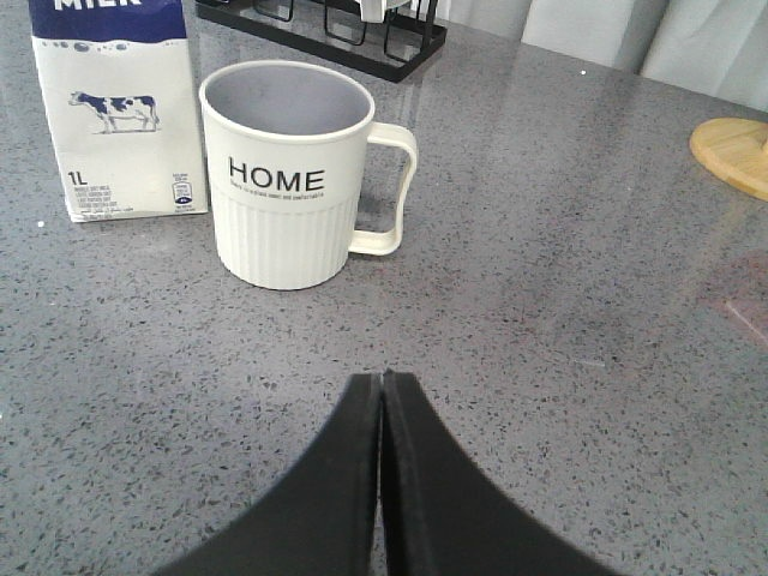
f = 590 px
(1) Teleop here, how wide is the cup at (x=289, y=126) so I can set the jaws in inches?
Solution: approx. 4.0 inches
